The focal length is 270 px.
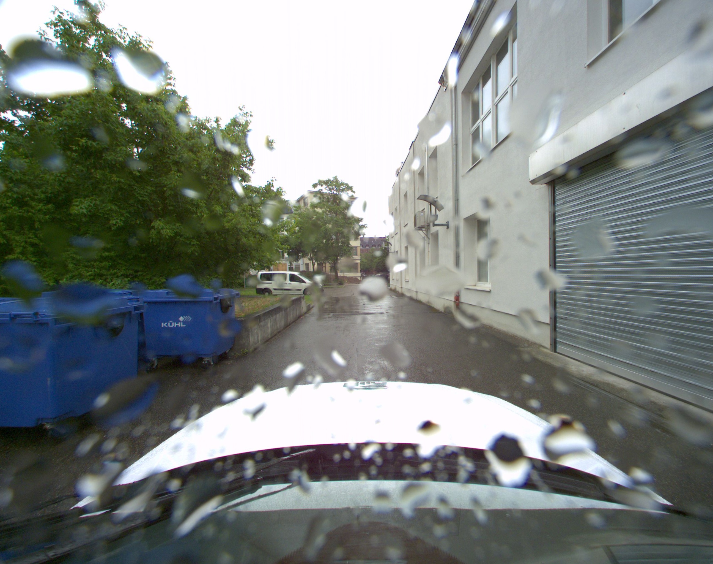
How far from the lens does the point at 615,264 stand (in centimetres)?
382

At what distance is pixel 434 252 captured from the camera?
12363 mm

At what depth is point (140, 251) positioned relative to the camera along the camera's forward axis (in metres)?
8.65

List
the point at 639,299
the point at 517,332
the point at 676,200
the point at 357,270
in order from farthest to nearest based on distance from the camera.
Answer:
the point at 357,270 > the point at 517,332 > the point at 639,299 > the point at 676,200

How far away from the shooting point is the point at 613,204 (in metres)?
3.84

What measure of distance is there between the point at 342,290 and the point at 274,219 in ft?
47.6

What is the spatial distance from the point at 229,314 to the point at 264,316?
1.37m

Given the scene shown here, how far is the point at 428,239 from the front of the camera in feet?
41.0

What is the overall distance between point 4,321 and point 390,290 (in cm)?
2220

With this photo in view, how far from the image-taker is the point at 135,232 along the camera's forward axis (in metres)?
7.86

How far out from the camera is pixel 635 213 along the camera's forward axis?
357 centimetres

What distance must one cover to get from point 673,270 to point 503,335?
357 centimetres

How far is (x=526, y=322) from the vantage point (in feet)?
19.3

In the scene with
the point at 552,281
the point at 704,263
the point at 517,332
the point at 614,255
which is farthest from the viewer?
the point at 517,332

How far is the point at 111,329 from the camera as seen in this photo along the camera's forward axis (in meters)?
2.90

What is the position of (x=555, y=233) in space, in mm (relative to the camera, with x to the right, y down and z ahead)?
(3625, -861, 4986)

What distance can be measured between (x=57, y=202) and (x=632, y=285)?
12.0 meters

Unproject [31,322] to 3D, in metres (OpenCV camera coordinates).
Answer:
(-3.02, 0.38, 2.44)

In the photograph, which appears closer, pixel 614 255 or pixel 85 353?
pixel 85 353

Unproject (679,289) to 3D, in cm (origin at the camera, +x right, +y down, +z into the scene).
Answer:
(370, 11, 311)

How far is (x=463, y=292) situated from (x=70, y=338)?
29.5 feet

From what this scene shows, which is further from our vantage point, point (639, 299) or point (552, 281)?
point (552, 281)

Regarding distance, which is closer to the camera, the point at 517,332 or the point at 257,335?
the point at 257,335
